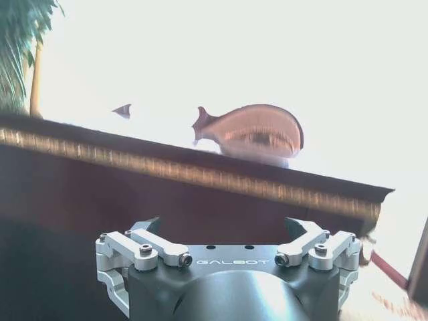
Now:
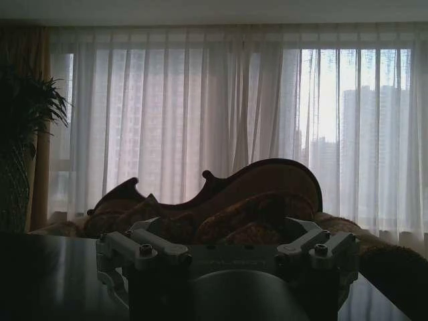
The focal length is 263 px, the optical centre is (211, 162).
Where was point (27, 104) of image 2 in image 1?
[27, 6]
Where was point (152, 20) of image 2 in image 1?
out of view
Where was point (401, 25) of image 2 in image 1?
out of view
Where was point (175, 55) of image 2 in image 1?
out of view
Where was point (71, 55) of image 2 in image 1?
out of view
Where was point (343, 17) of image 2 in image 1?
out of view
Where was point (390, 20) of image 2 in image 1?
out of view
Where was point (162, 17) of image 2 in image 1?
out of view
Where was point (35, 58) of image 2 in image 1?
out of view
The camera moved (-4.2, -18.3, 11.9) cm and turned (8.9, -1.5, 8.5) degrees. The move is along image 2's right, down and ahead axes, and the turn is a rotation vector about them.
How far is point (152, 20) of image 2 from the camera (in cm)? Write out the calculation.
Match in image 1: out of view, so can't triangulate
Depth by eye ~ 228.0 cm
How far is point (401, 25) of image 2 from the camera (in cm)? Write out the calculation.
Match in image 1: out of view, so can't triangulate
Depth by eye ~ 232.8 cm
